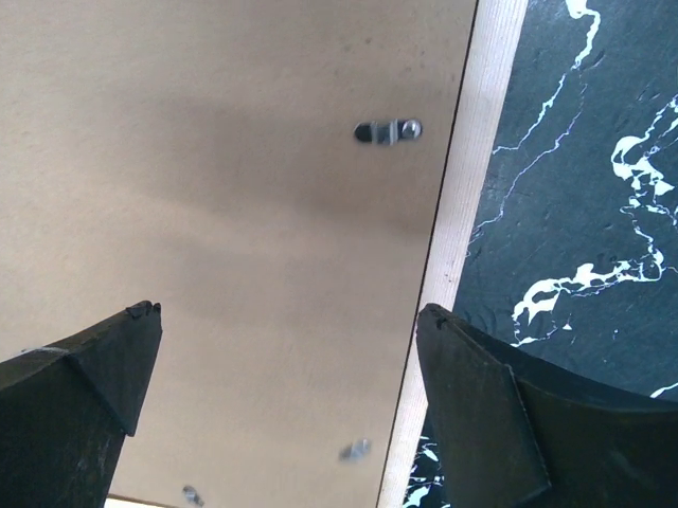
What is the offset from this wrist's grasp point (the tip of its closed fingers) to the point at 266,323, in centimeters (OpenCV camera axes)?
(-1.9, 1.6, 8.3)

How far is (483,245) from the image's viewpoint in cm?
20.8

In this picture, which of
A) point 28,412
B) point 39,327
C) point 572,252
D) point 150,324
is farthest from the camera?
point 39,327

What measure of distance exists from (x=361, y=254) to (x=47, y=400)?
0.479ft

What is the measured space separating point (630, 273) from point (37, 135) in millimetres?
267

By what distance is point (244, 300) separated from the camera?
0.736ft

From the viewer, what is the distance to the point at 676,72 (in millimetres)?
167

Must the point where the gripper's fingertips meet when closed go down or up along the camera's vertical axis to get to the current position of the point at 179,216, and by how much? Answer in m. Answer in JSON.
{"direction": "up", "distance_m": 0.036}

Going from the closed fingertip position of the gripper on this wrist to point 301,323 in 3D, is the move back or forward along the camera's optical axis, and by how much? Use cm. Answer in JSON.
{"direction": "forward", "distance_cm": 8.0}

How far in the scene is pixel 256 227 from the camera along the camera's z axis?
20.5cm

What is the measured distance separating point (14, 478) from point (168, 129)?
0.15 meters

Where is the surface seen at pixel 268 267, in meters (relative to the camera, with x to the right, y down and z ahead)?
(-0.033, 0.006, 0.214)

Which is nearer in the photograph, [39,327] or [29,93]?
[29,93]

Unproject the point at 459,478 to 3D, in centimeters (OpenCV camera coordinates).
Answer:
(2.8, 5.4, 11.0)

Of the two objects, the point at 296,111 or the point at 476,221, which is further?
the point at 476,221

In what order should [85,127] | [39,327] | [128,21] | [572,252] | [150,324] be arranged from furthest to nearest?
[39,327]
[572,252]
[85,127]
[128,21]
[150,324]

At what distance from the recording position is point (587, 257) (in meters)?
0.21

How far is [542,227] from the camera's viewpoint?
202mm

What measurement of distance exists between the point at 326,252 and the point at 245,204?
1.66 inches

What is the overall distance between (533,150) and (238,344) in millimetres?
166

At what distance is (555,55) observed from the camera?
0.17 metres

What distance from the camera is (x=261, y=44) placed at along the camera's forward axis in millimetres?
169

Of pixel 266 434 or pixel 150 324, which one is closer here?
pixel 150 324

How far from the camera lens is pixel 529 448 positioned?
0.08 meters

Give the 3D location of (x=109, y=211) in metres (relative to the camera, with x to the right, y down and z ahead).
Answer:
(-0.106, -0.020, 0.206)

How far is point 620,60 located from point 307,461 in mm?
261

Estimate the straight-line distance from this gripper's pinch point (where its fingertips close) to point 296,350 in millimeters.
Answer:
96
